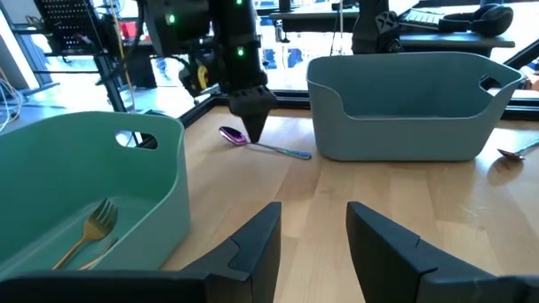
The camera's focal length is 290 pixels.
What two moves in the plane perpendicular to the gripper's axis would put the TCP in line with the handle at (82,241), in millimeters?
Left by 233 mm, down by 130 mm.
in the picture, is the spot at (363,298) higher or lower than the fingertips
Lower.
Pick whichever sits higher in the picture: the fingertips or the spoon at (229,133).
The spoon at (229,133).
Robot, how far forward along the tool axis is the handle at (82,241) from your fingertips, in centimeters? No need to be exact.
16 cm.
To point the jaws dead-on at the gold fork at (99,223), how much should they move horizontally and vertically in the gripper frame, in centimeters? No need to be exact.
Left by 22 cm, down by 12 cm.
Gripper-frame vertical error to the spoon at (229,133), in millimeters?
Down by 69 mm.
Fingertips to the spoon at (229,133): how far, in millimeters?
419 mm.
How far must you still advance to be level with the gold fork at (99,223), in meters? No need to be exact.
0.18 m.
